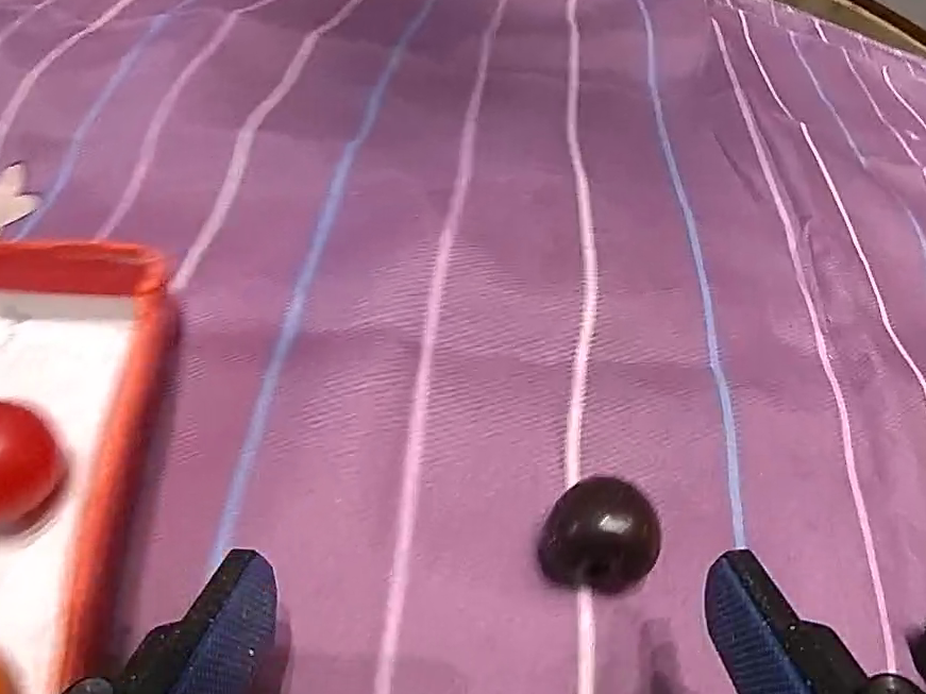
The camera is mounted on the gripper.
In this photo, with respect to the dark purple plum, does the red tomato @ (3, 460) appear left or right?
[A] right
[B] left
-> [B] left
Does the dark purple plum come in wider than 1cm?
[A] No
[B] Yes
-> [B] Yes
